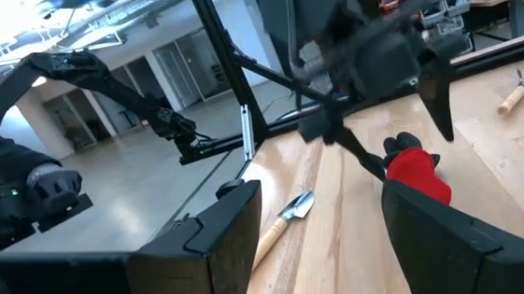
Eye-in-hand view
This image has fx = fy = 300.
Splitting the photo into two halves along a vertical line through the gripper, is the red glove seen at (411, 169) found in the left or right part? Right
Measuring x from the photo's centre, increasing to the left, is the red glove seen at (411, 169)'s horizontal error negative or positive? Negative
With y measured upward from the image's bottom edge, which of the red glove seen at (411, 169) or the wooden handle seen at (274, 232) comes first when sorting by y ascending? The wooden handle
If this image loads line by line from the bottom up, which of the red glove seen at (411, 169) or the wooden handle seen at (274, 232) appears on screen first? The wooden handle
